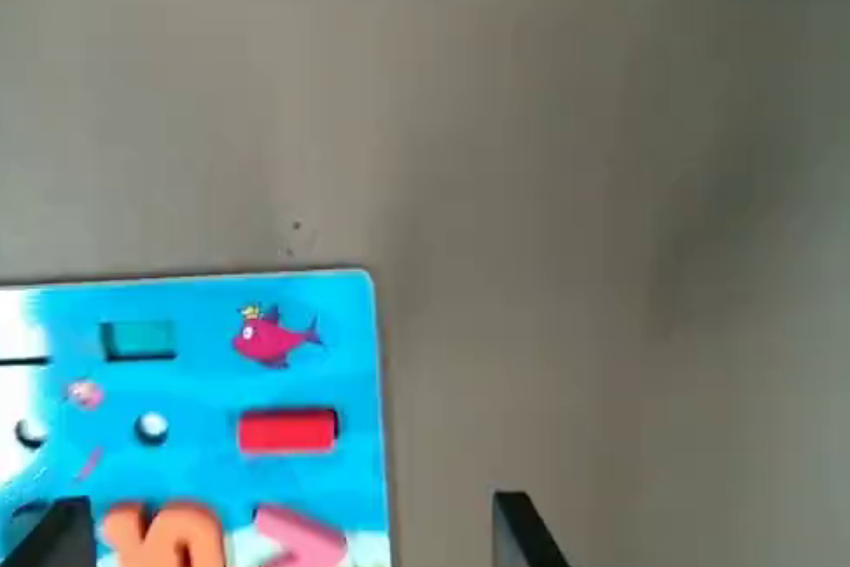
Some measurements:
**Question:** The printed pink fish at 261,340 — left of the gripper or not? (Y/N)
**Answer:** Y

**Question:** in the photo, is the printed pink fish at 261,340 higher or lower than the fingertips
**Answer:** higher

